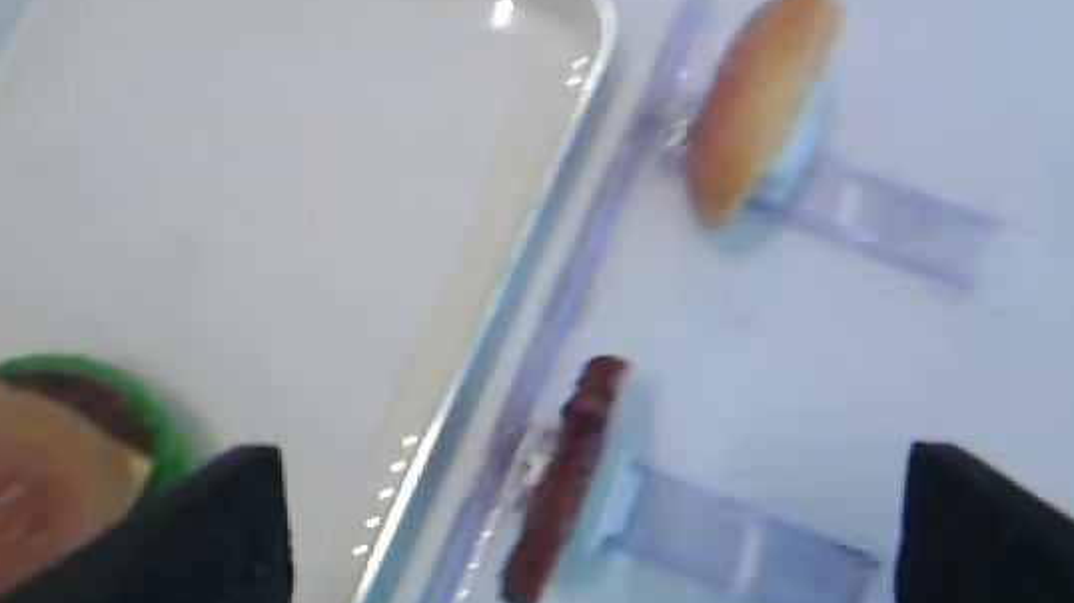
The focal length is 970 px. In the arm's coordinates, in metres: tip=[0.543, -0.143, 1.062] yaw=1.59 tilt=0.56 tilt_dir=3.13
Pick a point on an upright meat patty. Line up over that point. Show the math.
Upright meat patty: pixel (567, 476)
Spot straight below the gripper: (575, 491)
Gap right in the picture ≈ -0.002 m
Gap up in the picture ≈ 0.005 m
Picture right, in the arm's axes = (cos(yaw), sin(yaw)) = (cos(1.59), sin(1.59)) = (-0.019, 1.000)
Picture up, in the arm's axes = (-sin(yaw), cos(yaw)) = (-1.000, -0.019)
Move = gap right × picture right + gap up × picture up = -0.002 × (-0.019, 1.000) + 0.005 × (-1.000, -0.019) = (-0.005, -0.002) m
Goal = tip + move = (0.543, -0.143) + (-0.005, -0.002) = (0.538, -0.145) m
Length of the move = √((-0.005)² + (-0.002)²) = 0.005 m
Lined up to begin with (within 0.02 m)? 0.005 < 0.02, so yes
